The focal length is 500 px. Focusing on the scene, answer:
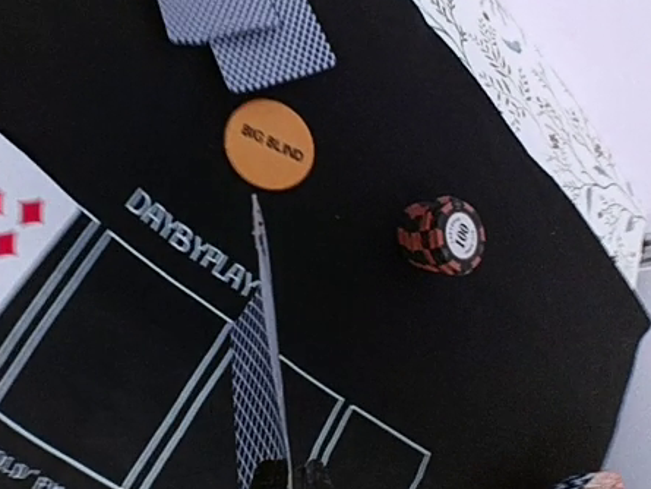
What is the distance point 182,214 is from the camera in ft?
0.726

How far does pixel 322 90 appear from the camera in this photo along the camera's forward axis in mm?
273

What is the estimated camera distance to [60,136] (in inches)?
7.66

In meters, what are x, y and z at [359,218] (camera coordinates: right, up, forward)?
(0.019, 0.014, 0.275)

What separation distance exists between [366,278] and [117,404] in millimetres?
145

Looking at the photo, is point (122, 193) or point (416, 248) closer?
point (122, 193)

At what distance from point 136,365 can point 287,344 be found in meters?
0.075

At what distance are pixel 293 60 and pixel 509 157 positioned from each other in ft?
0.645

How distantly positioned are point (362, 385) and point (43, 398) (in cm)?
16.2

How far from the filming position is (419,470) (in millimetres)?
280

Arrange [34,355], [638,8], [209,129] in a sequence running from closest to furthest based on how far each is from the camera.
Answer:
[34,355], [209,129], [638,8]

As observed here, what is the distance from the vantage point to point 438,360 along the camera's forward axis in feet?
0.969

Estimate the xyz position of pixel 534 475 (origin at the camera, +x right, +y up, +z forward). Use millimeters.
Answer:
(167, -181, 342)

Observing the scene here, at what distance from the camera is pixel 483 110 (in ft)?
1.142

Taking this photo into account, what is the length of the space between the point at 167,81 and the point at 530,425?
1.109 ft

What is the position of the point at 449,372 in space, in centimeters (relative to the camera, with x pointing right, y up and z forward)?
(7.8, -8.0, 29.9)

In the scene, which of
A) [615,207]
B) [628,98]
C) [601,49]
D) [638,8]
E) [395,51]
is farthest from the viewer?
[615,207]

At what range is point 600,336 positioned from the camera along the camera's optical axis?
16.11 inches

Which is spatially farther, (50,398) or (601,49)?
(601,49)

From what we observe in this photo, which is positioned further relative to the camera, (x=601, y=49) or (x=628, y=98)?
(x=628, y=98)

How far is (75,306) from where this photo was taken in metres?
0.191

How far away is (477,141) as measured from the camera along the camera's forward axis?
1.114 feet

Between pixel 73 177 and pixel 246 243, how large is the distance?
8.7cm
